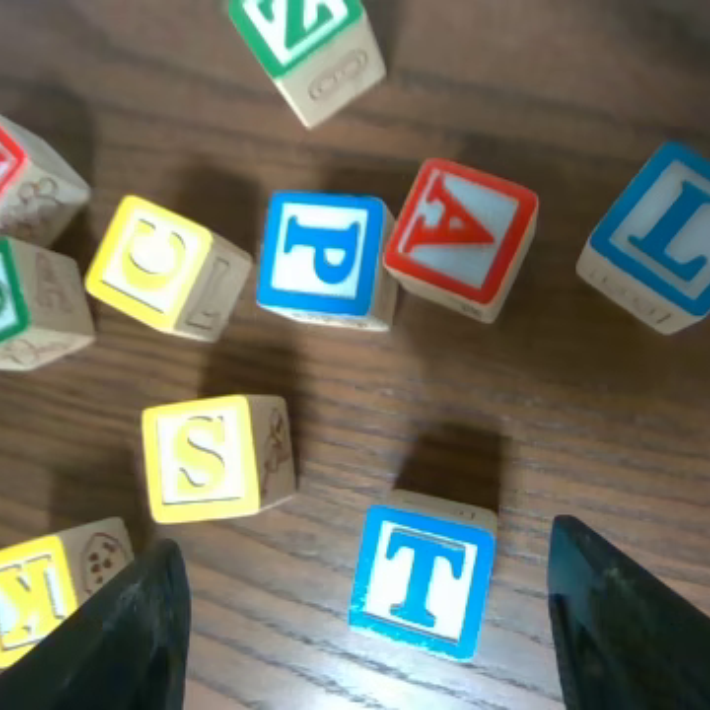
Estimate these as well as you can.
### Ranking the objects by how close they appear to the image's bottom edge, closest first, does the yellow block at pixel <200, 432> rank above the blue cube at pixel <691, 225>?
yes

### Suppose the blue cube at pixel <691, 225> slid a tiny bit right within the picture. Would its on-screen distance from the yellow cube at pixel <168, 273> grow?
yes

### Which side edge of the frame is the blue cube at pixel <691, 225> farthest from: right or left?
left

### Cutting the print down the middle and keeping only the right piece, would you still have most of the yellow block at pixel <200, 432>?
no

